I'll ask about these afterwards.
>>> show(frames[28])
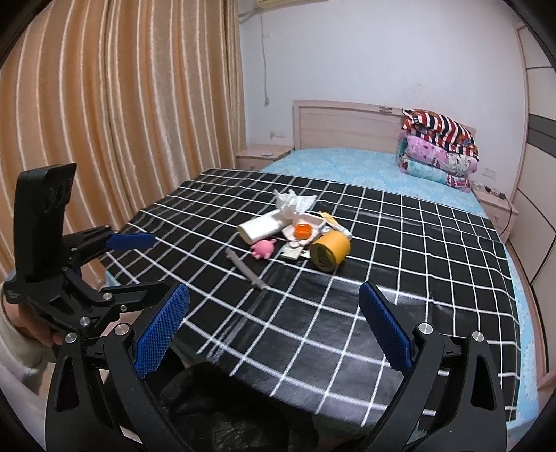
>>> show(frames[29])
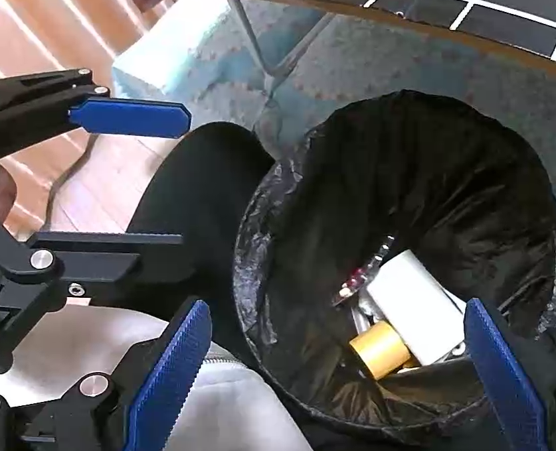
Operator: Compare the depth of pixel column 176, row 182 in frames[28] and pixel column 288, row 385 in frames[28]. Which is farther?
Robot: Pixel column 176, row 182 in frames[28]
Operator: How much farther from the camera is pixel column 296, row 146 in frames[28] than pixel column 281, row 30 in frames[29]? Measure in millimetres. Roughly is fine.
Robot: 1305 millimeters
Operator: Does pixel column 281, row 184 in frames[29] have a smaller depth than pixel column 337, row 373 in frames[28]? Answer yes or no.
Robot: No
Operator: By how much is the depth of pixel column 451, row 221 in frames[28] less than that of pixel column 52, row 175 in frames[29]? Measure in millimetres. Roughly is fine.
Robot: 1038 millimeters
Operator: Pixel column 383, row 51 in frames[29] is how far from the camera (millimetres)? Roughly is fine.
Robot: Roughly 507 millimeters
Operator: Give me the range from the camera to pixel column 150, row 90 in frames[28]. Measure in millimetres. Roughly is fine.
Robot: Roughly 992 millimeters
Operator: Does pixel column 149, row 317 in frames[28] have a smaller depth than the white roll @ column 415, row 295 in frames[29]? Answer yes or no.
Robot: Yes
